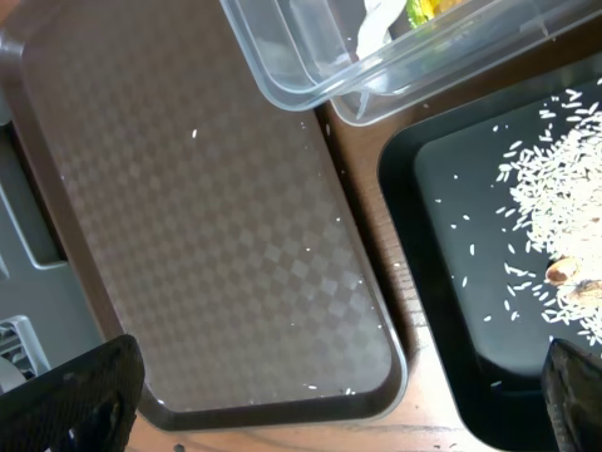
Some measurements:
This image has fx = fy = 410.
1. which of pixel (554, 128) and pixel (349, 290) does the camera see from farther away
Pixel (349, 290).
2. At what distance from the camera does pixel (513, 134) appear?
8.2 in.
3. Which object has the greater depth, pixel (553, 327) or pixel (233, 409)?
Pixel (233, 409).
4. What is the distance between pixel (324, 34) and pixel (233, 409), measured point to point?
12.4 in.
5. whether pixel (324, 34) is farther from the viewer than pixel (226, 412)
Nope.
6. How much is the distance from pixel (513, 134) to pixel (226, 412)?
12.9 in.
